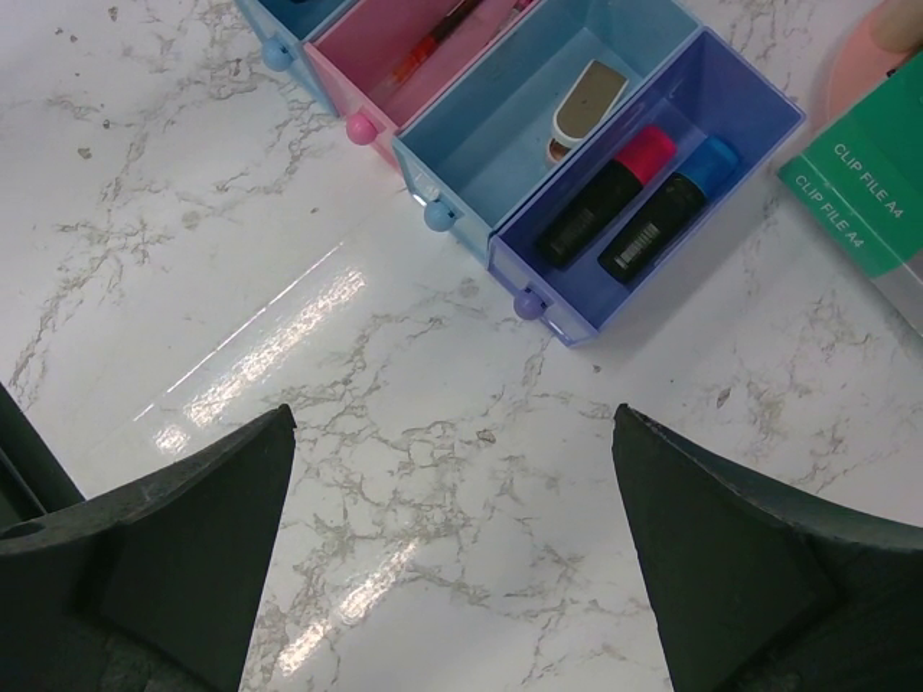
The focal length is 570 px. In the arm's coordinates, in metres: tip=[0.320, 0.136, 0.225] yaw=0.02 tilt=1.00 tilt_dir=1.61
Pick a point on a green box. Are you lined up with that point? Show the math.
Green box: pixel (857, 176)
Where the gripper would land, going straight down: (464, 424)
Gap right in the image ≈ 0.225 m
Gap up in the image ≈ 0.137 m
Image right, in the arm's axes = (cos(yaw), sin(yaw)) = (cos(0.02), sin(0.02)) = (1.000, 0.020)
Image up, in the arm's axes = (-sin(yaw), cos(yaw)) = (-0.020, 1.000)
Move = gap right · image right + gap up · image up = 0.225 · (1.000, 0.020) + 0.137 · (-0.020, 1.000) = (0.222, 0.142) m
Target = tip + move = (0.320, 0.136) + (0.222, 0.142) = (0.542, 0.278) m
Length of the move = √(0.222² + 0.142²) = 0.264 m
Lined up (within 0.02 m)? 0.264 ≥ 0.02, so no
